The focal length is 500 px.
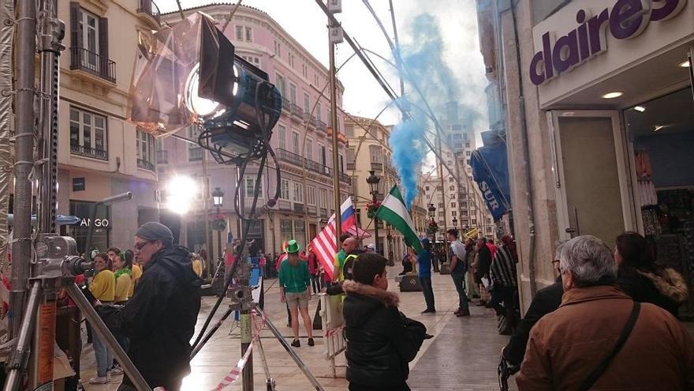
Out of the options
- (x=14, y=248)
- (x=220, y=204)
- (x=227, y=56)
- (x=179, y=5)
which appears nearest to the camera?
(x=14, y=248)

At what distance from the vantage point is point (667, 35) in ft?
15.9

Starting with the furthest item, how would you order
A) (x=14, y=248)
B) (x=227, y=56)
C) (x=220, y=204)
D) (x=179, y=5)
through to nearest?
(x=220, y=204), (x=179, y=5), (x=227, y=56), (x=14, y=248)

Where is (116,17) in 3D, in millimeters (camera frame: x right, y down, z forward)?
(-9478, -7291, 20500)

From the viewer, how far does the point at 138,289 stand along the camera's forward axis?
11.3 feet

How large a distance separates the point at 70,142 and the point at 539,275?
56.2 feet

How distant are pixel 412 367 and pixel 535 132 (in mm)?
3875

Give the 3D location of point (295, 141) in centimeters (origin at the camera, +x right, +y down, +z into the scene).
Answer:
(-465, -482, 4488)

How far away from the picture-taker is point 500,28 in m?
8.42

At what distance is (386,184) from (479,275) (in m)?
51.3

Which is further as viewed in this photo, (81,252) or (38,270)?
(81,252)

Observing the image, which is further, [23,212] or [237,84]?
[237,84]

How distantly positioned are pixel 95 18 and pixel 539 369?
862 inches

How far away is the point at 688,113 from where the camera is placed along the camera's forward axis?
7.84 metres

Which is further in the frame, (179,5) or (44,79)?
(179,5)

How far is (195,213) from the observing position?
36.4 metres

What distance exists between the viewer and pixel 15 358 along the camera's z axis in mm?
2014

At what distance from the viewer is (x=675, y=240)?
7.88m

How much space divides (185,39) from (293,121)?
41.3 metres

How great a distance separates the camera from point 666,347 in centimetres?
212

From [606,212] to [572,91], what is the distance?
5.68 feet

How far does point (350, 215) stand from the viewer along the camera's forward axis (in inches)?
468

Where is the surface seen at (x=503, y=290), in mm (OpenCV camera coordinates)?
(2895, 1750, 9227)
